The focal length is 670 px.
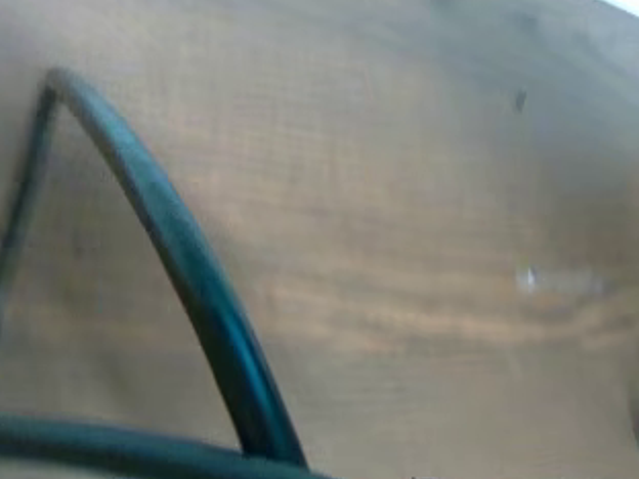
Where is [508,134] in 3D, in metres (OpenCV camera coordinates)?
(0.137, -0.076, 0.475)

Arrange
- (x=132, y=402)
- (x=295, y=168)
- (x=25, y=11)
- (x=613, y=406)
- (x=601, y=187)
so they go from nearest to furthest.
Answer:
(x=132, y=402), (x=25, y=11), (x=295, y=168), (x=613, y=406), (x=601, y=187)

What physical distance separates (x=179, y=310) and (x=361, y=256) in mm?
108

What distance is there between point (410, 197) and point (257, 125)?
0.10 meters

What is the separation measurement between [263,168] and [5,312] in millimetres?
144

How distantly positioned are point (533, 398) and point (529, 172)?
0.17m

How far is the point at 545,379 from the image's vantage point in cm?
39.4

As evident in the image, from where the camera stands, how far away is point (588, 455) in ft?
1.26

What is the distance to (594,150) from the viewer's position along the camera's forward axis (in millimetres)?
528

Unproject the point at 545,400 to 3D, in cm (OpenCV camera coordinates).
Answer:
(13.7, 9.7, 38.6)

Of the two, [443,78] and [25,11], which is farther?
[443,78]

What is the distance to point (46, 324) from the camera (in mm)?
266

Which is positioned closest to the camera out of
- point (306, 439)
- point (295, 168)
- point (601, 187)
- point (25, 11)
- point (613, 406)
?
point (306, 439)

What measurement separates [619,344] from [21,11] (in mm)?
405

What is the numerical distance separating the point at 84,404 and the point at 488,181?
291 millimetres

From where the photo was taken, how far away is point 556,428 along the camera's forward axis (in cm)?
38.0

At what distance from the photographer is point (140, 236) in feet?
0.99

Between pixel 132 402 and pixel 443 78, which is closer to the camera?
pixel 132 402

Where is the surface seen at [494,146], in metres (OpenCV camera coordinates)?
(0.122, -0.065, 0.461)

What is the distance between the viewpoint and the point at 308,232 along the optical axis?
35.0cm

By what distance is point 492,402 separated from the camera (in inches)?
14.33

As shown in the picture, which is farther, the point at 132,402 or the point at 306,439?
the point at 306,439

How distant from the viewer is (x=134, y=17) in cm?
35.1
